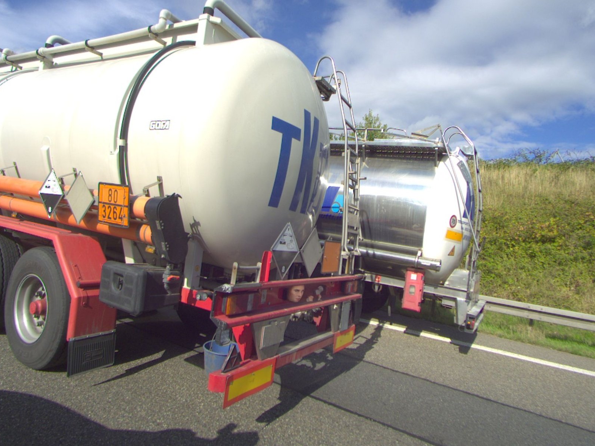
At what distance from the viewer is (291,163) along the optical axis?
3.01 m

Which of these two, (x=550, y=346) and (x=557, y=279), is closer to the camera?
(x=550, y=346)

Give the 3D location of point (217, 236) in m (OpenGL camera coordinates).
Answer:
(-0.62, -0.10, -2.85)

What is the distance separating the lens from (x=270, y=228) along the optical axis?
121 inches

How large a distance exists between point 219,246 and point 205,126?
90 cm

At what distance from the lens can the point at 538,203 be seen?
15.2 meters

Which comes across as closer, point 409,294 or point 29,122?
point 29,122

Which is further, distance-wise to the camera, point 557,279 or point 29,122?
point 557,279

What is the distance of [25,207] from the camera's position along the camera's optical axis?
3.63 m

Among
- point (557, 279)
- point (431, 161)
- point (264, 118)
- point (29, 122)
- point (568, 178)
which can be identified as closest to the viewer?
point (264, 118)

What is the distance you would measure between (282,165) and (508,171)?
61.9 feet

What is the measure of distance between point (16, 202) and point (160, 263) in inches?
76.0

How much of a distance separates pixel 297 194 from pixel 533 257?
11.7 m

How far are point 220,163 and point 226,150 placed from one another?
99 mm

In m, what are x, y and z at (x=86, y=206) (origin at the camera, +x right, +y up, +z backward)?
(-1.65, 0.13, -2.85)

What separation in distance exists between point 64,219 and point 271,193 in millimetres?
1943

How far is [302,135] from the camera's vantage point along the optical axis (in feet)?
10.1

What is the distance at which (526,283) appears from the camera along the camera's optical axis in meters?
11.2

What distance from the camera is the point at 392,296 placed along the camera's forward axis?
6909 millimetres

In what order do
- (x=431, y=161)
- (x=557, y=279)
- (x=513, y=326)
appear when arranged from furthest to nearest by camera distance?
1. (x=557, y=279)
2. (x=513, y=326)
3. (x=431, y=161)

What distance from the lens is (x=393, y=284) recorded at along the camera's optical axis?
6.24 meters

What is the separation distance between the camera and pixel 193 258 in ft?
9.44

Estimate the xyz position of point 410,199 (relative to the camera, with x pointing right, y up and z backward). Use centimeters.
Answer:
(176, 35, -578)
